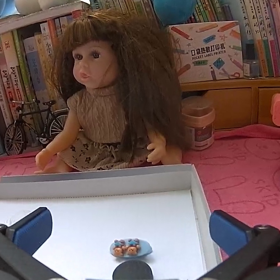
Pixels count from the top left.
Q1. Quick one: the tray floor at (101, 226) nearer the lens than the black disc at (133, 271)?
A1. no

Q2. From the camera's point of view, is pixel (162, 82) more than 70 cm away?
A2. no

